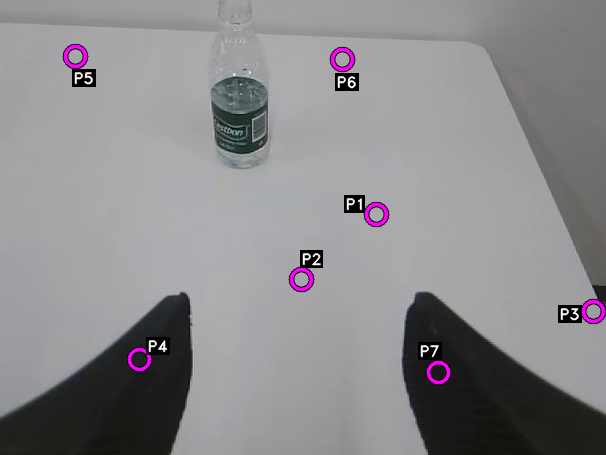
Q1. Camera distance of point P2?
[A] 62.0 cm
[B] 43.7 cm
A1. B

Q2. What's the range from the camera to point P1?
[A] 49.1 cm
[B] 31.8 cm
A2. A

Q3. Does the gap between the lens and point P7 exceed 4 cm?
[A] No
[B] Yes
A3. B

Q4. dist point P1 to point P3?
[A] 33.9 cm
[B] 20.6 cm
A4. B

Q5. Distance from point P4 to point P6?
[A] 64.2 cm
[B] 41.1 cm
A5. A

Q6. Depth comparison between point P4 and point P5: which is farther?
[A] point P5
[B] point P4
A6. A

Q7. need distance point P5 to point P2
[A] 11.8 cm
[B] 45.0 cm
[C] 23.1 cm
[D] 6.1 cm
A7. B

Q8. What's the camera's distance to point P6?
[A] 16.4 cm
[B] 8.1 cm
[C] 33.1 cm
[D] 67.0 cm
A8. D

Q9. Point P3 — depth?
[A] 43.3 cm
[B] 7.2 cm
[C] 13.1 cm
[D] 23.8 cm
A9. A

